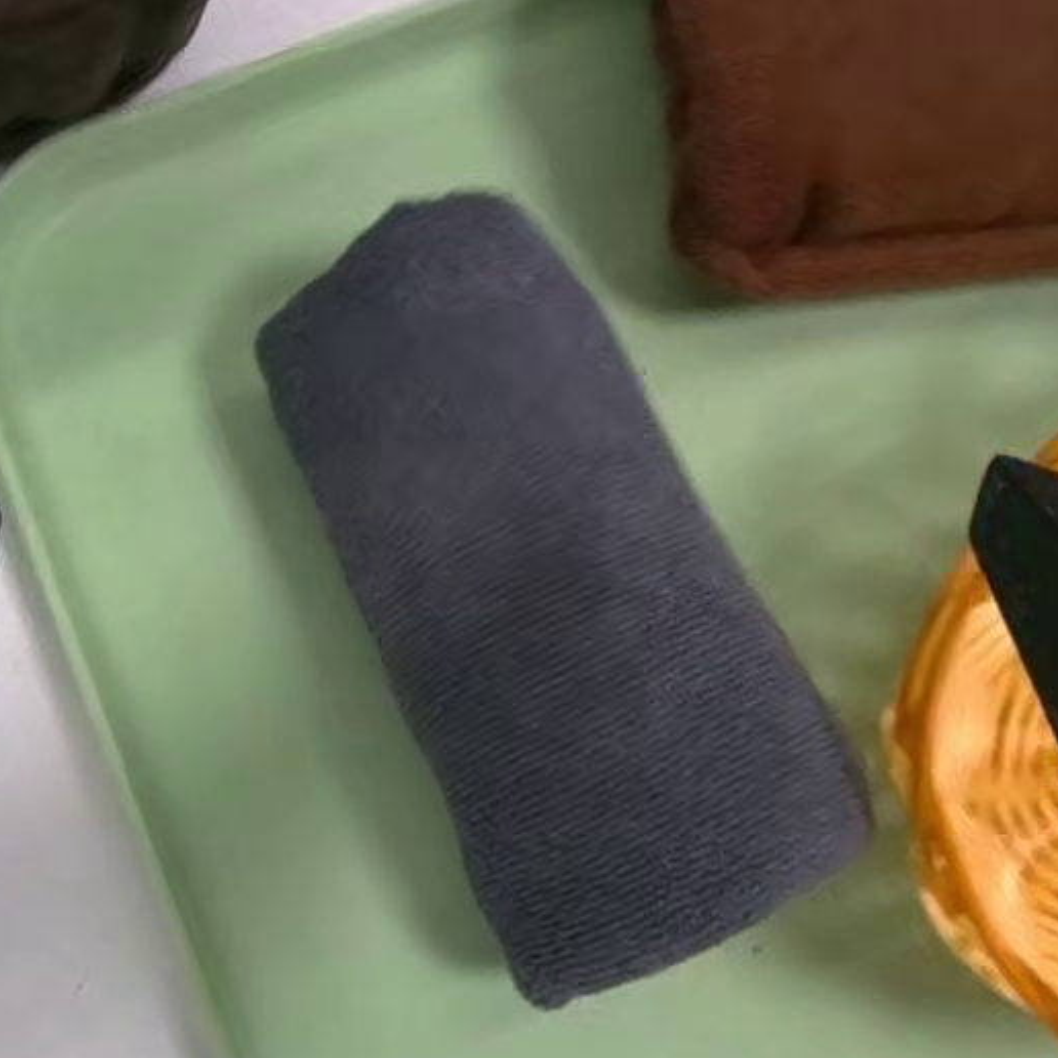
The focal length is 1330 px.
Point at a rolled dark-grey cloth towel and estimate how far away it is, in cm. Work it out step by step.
Location: (566, 603)
Opposite edges: (381, 218), (719, 941)
Size in the image = √((719 − 381)² + (941 − 218)²) = 798 px
Physical size ≈ 11.5 cm
Depth = focal length × physical size ÷ size in the image = 1330 × 11.5 ÷ 798 = 19.2 cm
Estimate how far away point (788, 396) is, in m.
0.243
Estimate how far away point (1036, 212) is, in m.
0.221
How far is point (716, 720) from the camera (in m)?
0.181
